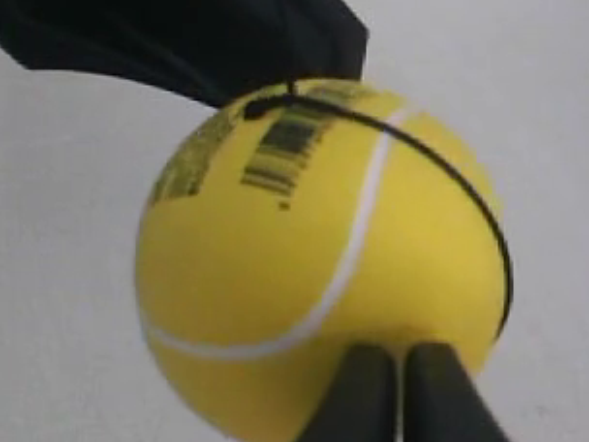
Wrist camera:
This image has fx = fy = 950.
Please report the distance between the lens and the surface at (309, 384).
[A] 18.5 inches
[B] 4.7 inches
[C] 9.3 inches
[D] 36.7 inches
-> [B]
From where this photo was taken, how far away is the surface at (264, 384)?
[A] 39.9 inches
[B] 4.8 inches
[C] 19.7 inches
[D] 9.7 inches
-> [B]
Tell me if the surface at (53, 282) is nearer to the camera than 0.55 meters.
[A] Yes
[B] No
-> [A]
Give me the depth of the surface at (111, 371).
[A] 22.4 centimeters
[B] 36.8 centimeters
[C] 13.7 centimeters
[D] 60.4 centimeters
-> [B]
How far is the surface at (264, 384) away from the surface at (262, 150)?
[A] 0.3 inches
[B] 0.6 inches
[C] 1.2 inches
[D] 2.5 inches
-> [C]
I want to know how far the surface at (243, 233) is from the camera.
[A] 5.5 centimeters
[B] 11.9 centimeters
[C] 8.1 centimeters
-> [B]
